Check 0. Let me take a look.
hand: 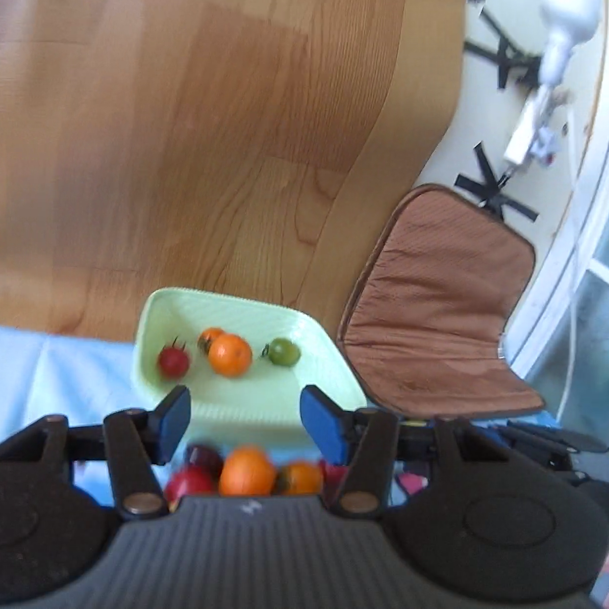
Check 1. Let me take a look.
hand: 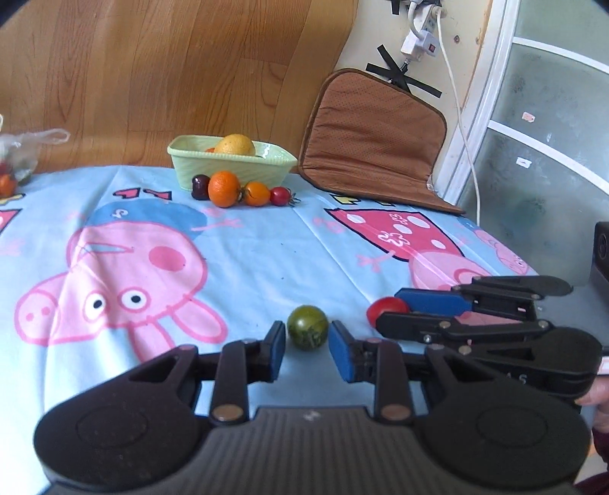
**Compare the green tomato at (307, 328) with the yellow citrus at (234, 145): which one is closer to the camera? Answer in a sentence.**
Between the green tomato at (307, 328) and the yellow citrus at (234, 145), the one that comes first in depth is the green tomato.

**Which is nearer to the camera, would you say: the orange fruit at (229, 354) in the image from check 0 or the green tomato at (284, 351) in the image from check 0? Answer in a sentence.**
Of the two, the orange fruit at (229, 354) in the image from check 0 and the green tomato at (284, 351) in the image from check 0, the one nearest the camera is the orange fruit.

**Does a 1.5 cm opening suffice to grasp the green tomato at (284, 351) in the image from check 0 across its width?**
no

